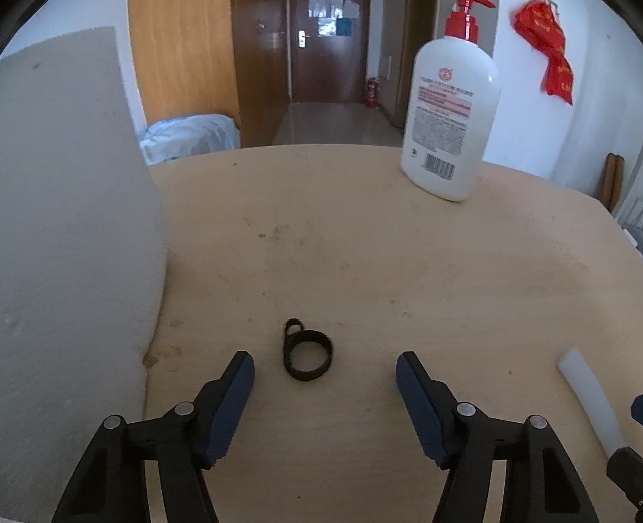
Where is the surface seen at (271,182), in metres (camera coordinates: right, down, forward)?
(-0.047, -0.075, 0.240)

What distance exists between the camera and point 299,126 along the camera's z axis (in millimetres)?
2531

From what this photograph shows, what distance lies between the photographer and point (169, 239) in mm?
187

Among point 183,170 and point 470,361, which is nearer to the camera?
point 470,361

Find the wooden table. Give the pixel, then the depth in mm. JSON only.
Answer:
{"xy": [366, 262], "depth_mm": 169}

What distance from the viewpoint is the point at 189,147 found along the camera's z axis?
953 mm

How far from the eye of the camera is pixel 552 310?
13.9cm

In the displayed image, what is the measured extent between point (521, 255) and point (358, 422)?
0.611 ft

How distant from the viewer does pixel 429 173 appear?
219 millimetres

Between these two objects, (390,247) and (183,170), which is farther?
(183,170)

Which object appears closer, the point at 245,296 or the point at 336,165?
the point at 245,296

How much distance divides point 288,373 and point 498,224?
0.217 meters

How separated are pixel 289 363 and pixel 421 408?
0.064 meters

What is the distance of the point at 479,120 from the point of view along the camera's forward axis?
160 millimetres

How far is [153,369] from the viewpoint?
0.115m

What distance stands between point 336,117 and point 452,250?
3.102 meters

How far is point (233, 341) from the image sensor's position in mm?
130

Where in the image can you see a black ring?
(308, 356)

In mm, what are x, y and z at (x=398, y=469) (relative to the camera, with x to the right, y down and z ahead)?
(33, 88, 85)
